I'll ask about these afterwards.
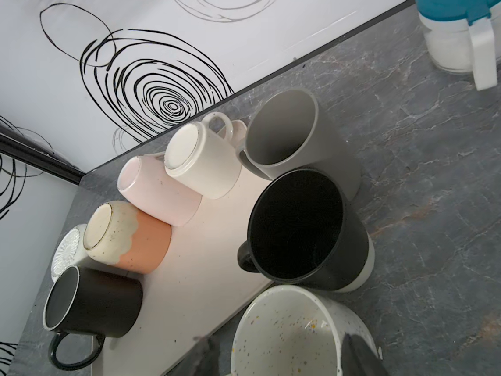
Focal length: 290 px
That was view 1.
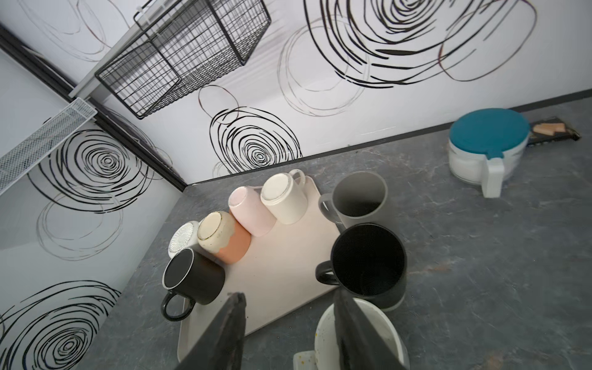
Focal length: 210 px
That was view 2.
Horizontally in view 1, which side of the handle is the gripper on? Right.
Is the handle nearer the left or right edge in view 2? Left.
